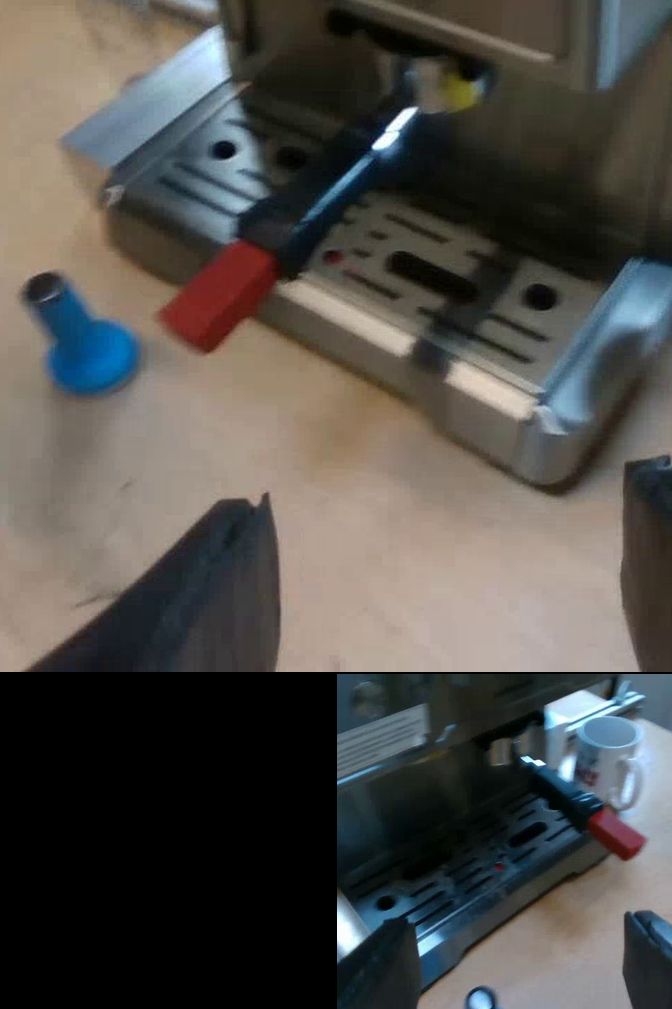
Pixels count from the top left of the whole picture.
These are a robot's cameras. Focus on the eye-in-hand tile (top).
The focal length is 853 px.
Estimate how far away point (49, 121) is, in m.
0.645
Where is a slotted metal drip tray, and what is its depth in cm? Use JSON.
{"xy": [426, 281], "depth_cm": 45.9}
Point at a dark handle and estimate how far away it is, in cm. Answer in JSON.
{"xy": [328, 190], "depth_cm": 34.8}
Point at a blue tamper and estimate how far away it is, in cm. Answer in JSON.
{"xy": [83, 343], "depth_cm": 46.8}
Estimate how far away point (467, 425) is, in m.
0.427
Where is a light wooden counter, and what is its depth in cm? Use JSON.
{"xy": [384, 490], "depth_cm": 44.1}
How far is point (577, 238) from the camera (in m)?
0.462
